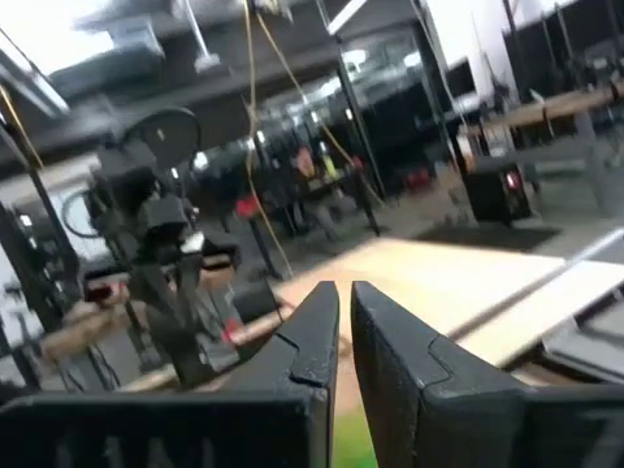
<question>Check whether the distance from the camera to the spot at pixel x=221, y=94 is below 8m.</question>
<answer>yes</answer>
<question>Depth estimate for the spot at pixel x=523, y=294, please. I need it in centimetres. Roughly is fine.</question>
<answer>33</answer>
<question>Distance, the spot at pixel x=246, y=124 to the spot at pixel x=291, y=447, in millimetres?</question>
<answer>4623</answer>
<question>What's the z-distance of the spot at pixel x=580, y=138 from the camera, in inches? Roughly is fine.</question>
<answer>120</answer>
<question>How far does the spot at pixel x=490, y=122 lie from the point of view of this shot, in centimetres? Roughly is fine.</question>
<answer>352</answer>
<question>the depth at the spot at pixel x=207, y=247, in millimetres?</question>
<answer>526</answer>
